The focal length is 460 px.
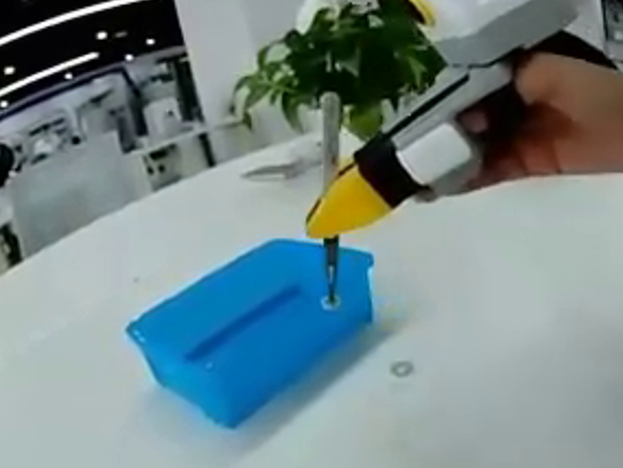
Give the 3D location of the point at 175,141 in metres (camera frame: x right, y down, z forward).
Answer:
(-0.914, -0.677, 3.058)

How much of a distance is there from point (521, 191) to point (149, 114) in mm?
3365

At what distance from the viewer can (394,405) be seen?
10.58 inches

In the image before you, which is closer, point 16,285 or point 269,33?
point 16,285

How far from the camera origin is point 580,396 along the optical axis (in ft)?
0.778

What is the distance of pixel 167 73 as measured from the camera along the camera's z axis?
525.8 cm

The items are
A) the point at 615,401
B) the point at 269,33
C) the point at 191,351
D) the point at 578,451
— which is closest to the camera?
the point at 578,451

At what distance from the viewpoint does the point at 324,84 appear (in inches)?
29.34

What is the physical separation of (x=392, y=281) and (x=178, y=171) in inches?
149.48

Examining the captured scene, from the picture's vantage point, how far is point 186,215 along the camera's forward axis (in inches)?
32.61

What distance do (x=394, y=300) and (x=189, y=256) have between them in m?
0.327

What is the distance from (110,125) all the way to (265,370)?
11.383 feet

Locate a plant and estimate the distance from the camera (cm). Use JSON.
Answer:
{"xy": [350, 53], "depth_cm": 69.0}

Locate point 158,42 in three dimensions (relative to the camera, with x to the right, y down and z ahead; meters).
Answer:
(-1.821, -2.452, 5.128)

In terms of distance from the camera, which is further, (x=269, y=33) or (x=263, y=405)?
(x=269, y=33)

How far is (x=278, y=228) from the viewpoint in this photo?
2.073ft

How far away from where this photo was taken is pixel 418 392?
274mm

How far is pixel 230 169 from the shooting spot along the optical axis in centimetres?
113.7
